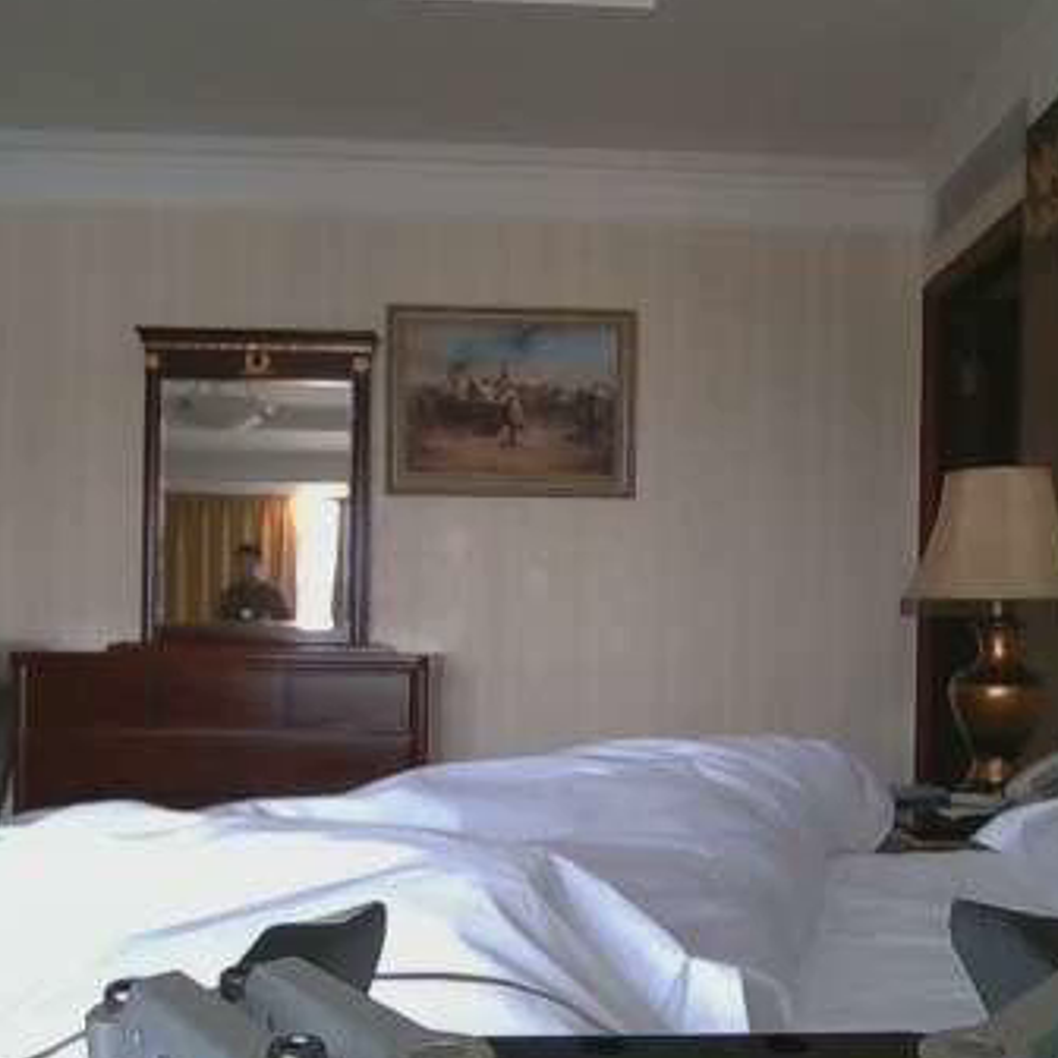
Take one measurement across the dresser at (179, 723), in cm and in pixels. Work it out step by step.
Real size ≈ 112.7 cm
Edge pixels: (17, 729), (430, 715)
Size in pixels = √((430 - 17)² + (729 - 715)²) = 413 px
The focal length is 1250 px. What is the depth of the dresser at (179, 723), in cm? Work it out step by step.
Depth = focal length × real size / size in pixels = 1250 × 112.7 / 413 = 341.1 cm
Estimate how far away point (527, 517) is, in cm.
393.6
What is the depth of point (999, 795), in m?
2.682
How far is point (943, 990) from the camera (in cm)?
128.4
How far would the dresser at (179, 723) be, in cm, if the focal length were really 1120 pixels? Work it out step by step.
Depth = focal length × real size / size in pixels = 1120 × 112.7 / 413 = 305.6 cm
